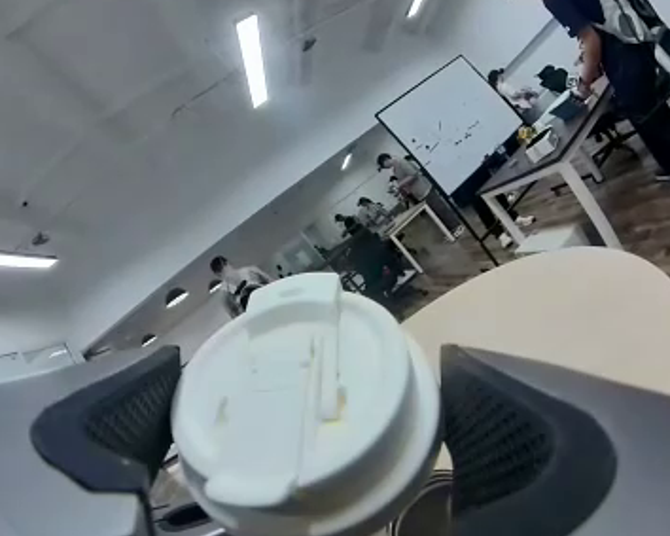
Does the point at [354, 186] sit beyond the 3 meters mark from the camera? Yes
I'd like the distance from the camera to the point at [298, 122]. Estimated at 3.79 meters.
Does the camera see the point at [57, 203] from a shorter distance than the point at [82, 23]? No
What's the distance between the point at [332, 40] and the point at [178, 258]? Estimated: 3.83 meters.
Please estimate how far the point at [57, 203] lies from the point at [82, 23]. approx 2.35 meters
